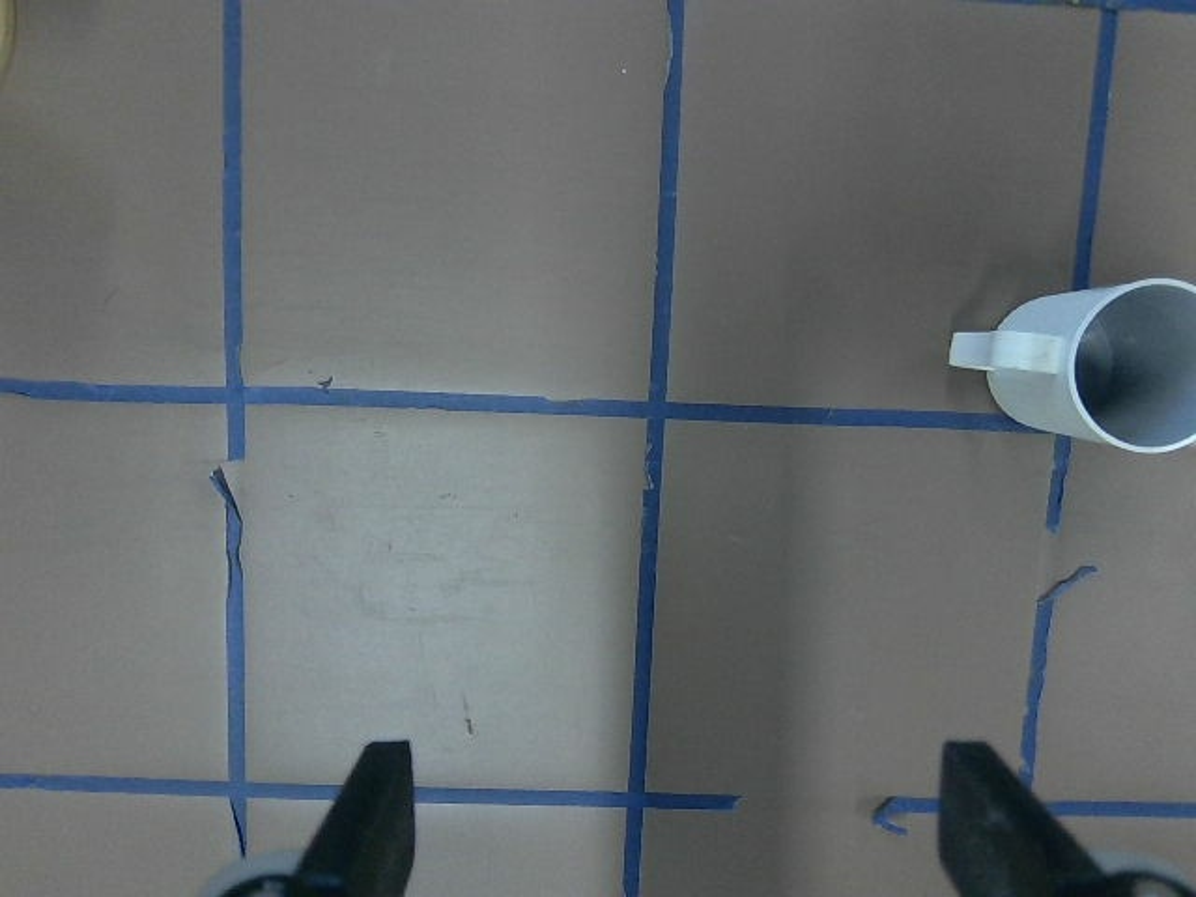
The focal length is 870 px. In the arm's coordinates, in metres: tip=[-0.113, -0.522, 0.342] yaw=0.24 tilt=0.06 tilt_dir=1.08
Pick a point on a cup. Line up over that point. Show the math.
Cup: pixel (1103, 367)
Spot straight below the gripper: (607, 508)
Error right in the picture ≈ 0.288 m
Error up in the picture ≈ 0.076 m
Picture right, in the arm's axes = (cos(yaw), sin(yaw)) = (cos(0.24), sin(0.24)) = (0.971, 0.238)
Picture up, in the arm's axes = (-sin(yaw), cos(yaw)) = (-0.238, 0.971)
Move = error right × picture right + error up × picture up = 0.288 × (0.971, 0.238) + 0.076 × (-0.238, 0.971) = (0.262, 0.142) m
New position = tip + move = (-0.113, -0.522) + (0.262, 0.142) = (0.149, -0.380) m
Length of the move = √(0.262² + 0.142²) = 0.298 m
Already lined up (within 0.02 m)? 0.298 ≥ 0.02, so no
